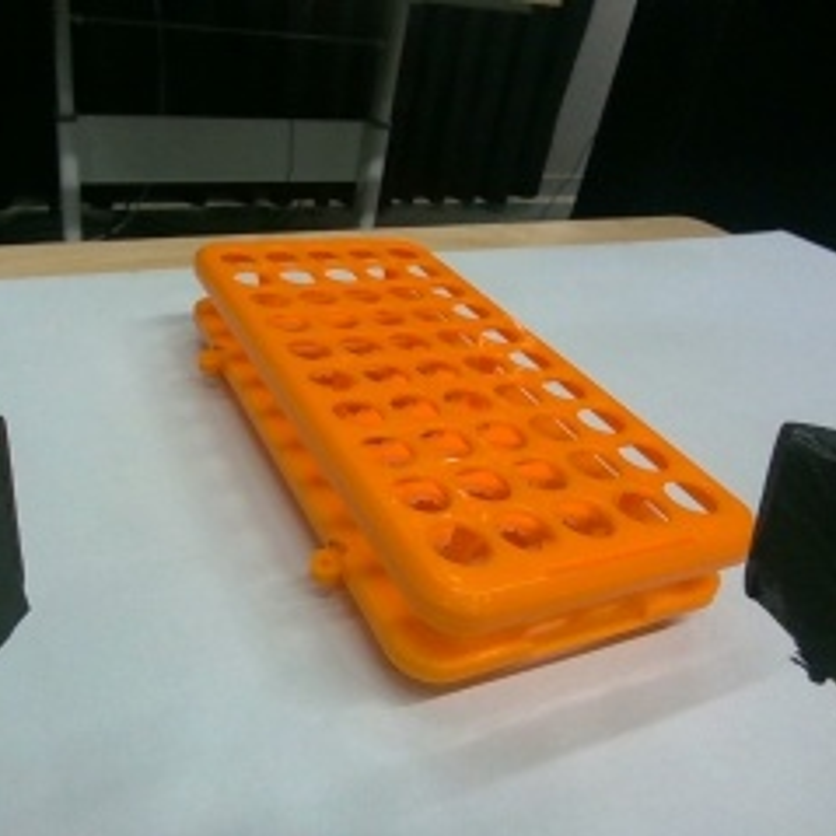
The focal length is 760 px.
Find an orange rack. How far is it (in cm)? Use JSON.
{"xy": [526, 529], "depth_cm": 23.0}
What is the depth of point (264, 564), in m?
0.266
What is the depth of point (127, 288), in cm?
43.2
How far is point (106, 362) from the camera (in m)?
0.364
